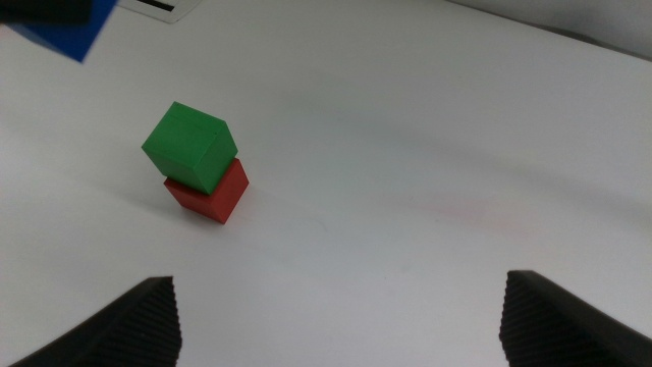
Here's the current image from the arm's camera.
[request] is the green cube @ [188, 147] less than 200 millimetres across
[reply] yes
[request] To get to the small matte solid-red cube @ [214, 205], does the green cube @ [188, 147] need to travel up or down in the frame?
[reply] down
